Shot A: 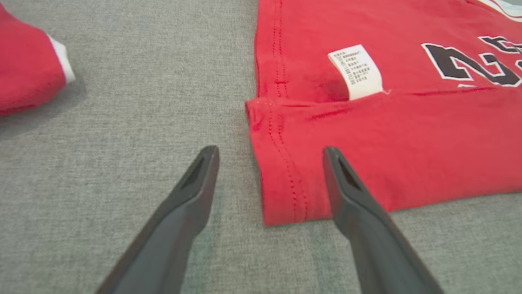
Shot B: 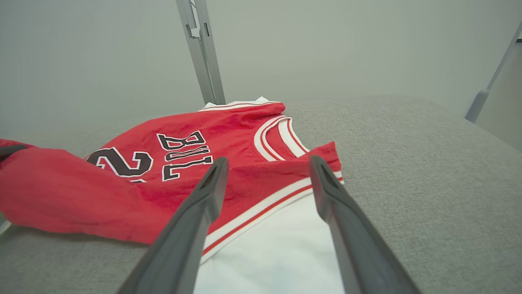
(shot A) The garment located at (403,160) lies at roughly 0.145 metres from the camera.
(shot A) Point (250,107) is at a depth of 0.144 metres.
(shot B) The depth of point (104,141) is 0.339 metres.
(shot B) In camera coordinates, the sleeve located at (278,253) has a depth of 0.166 metres.
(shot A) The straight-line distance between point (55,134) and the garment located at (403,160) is 0.181 metres.
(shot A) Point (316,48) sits 0.194 metres from the camera.
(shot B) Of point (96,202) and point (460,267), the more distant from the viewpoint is point (96,202).
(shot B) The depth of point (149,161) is 0.268 metres.
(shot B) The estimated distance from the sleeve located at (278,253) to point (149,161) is 0.203 metres.
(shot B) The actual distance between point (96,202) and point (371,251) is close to 0.231 metres.
